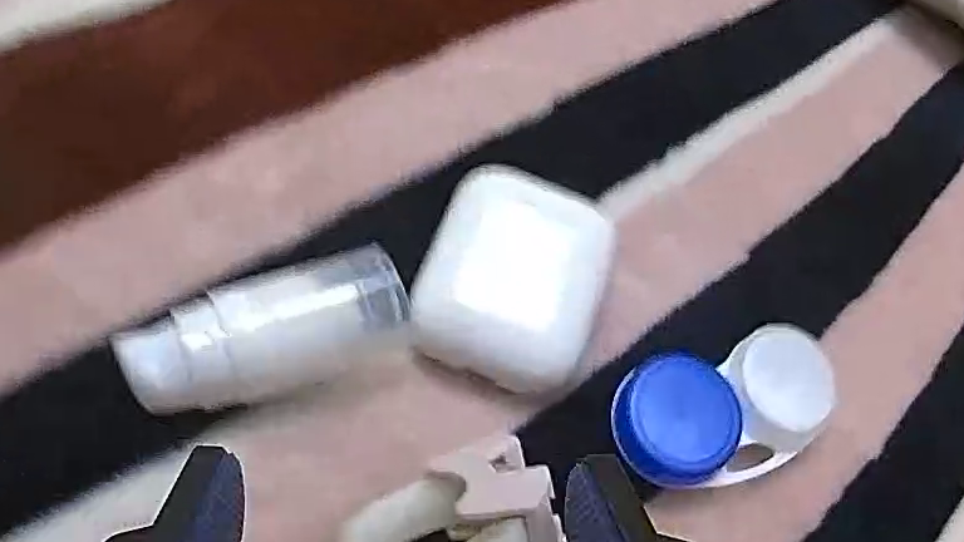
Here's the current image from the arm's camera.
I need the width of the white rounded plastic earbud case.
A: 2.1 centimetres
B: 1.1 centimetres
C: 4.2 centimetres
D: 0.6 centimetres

C

